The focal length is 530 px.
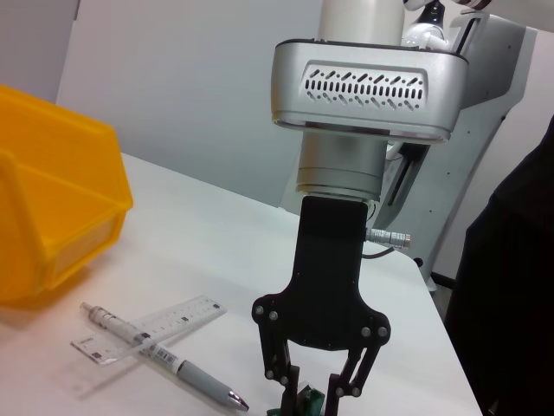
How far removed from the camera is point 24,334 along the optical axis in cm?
36.8

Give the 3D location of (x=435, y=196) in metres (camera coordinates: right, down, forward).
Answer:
(0.609, -0.050, 1.954)

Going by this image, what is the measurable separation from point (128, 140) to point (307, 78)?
2.090ft

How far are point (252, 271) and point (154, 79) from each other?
39.3 centimetres

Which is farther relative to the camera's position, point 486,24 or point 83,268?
point 486,24

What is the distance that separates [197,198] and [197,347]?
0.338m

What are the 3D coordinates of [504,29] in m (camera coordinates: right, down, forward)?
(0.759, -0.588, 1.731)

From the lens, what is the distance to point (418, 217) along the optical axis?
78.17 inches

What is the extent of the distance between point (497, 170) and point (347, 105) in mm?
2499

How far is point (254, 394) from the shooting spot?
390mm

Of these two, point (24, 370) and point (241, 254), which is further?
point (241, 254)

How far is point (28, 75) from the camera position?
0.710m

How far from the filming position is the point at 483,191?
2569 mm

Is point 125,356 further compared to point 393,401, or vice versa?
point 393,401

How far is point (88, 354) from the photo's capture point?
0.343 meters

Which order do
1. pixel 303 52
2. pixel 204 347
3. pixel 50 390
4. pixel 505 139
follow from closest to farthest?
1. pixel 303 52
2. pixel 50 390
3. pixel 204 347
4. pixel 505 139

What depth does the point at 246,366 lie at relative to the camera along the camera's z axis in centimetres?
41.8

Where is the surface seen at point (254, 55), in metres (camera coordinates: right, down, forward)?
(-0.026, -0.240, 0.821)

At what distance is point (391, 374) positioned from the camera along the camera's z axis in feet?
1.571

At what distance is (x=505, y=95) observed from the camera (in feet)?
5.999

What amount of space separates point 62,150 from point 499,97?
5.595 ft

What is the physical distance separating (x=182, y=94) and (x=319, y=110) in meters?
0.608

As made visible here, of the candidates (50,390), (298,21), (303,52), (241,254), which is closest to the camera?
(303,52)
